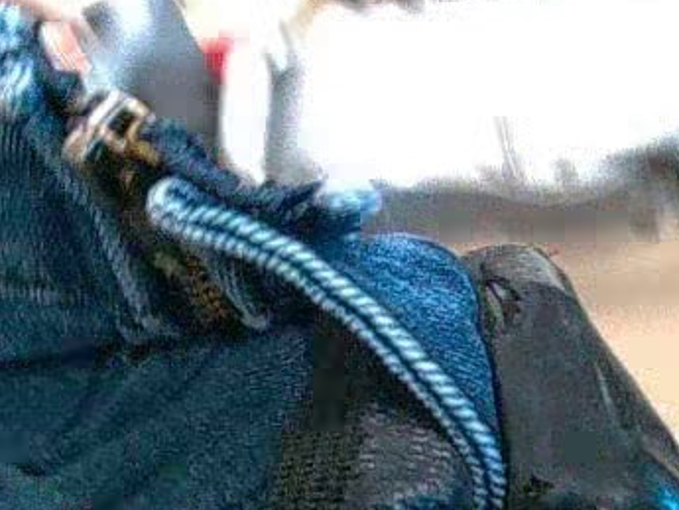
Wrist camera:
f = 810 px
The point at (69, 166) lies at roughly nine centimetres from the camera.
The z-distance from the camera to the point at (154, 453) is ten centimetres.
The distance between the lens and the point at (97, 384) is eleven centimetres.
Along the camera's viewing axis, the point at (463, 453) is six centimetres out.
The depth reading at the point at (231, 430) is ten centimetres.
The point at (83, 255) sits ten centimetres from the camera.
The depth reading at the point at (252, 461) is ten centimetres.
